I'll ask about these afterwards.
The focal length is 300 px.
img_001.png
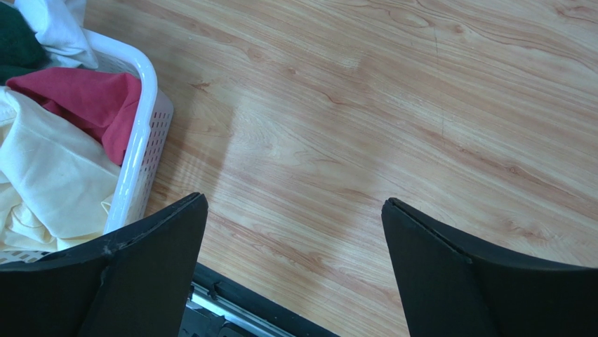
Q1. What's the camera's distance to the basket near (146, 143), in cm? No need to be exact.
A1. About 27 centimeters.

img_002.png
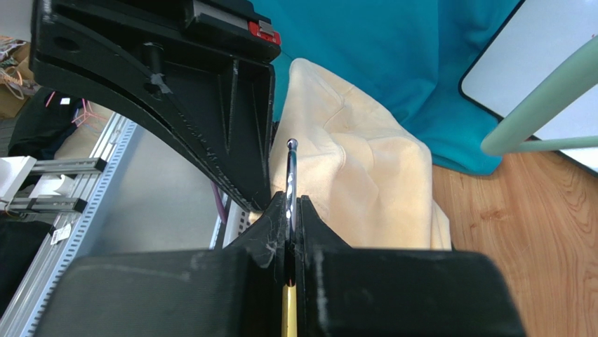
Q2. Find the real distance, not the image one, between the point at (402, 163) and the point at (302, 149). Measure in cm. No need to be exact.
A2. About 13 centimeters.

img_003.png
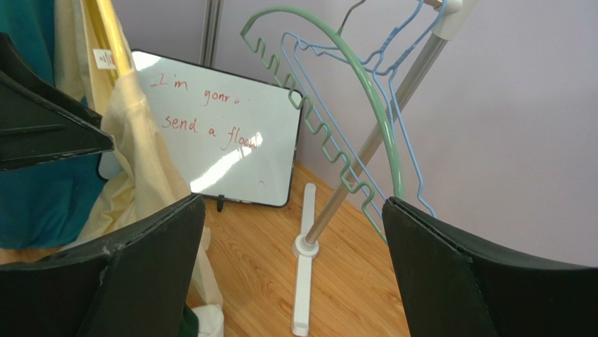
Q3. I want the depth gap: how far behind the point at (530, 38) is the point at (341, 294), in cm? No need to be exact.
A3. About 17 centimeters.

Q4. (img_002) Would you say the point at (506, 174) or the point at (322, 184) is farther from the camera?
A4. The point at (506, 174).

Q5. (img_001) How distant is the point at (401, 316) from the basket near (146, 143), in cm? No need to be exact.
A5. About 33 centimeters.

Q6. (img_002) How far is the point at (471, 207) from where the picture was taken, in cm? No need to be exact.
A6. About 44 centimeters.

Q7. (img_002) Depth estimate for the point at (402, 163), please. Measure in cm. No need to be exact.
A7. About 29 centimeters.

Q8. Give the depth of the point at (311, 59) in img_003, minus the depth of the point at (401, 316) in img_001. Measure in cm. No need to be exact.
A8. 38 centimeters.

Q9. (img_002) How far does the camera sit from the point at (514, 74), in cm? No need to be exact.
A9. About 45 centimeters.

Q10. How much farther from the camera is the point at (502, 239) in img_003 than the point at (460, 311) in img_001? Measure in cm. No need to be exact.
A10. 56 centimeters.

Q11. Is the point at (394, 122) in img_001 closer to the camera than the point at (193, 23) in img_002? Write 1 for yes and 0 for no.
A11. 0

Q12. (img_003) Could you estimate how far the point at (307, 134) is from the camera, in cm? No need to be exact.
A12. About 83 centimeters.

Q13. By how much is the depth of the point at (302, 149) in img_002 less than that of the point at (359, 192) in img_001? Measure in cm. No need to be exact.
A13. 14 centimeters.

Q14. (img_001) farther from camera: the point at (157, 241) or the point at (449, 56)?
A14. The point at (449, 56).

